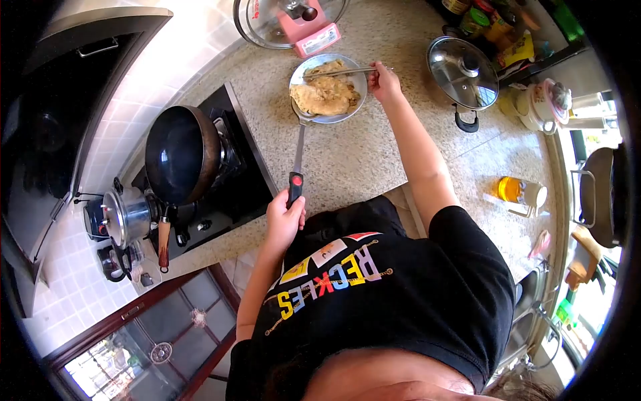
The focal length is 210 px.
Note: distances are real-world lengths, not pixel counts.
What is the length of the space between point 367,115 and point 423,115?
0.511ft

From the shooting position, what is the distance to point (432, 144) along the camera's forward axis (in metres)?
0.334

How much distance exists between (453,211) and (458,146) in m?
0.339

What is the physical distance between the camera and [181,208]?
79.8cm

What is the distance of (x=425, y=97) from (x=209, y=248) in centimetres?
85.6

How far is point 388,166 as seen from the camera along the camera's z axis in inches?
20.05

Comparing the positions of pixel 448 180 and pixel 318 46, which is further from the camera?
pixel 318 46

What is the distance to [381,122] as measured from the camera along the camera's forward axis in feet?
1.627

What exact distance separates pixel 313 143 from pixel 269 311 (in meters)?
0.431

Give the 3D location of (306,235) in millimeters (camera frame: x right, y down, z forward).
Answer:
(-13, 78, 408)

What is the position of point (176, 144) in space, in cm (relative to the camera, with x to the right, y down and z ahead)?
(-40.7, -15.4, 50.3)

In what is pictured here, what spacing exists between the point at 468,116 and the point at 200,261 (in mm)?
1038

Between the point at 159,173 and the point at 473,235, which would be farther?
the point at 159,173

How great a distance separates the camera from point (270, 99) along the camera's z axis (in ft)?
1.812

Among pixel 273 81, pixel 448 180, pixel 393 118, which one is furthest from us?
pixel 273 81

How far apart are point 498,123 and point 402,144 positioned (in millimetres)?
404

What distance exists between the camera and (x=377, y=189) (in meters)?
0.528

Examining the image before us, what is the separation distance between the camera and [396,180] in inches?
20.07

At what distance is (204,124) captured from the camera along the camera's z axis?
0.429m

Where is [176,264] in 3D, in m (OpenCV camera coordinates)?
(-0.634, 0.315, 0.763)

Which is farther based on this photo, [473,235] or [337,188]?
[337,188]

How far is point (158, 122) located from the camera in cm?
48.9

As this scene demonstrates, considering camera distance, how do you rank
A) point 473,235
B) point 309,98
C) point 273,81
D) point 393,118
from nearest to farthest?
point 473,235 → point 393,118 → point 309,98 → point 273,81
